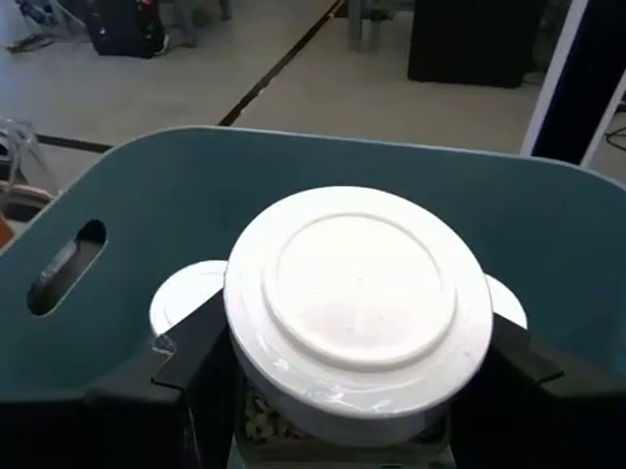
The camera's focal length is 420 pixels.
Operator: When you look at this photo, can you tell me which of the two, pixel [60, 48] or pixel [279, 215], is positioned farther away from the camera that took it?
Robot: Pixel [60, 48]
Operator: How far is pixel [257, 189] from where the picture was taken?
Robot: 26.4 cm
Operator: State how much farther from the camera pixel [500, 18] is than pixel [432, 321].
Robot: 210.8 cm
Operator: I'd like to know the distance between pixel [279, 215] and pixel [60, 48].
Robot: 392.2 cm
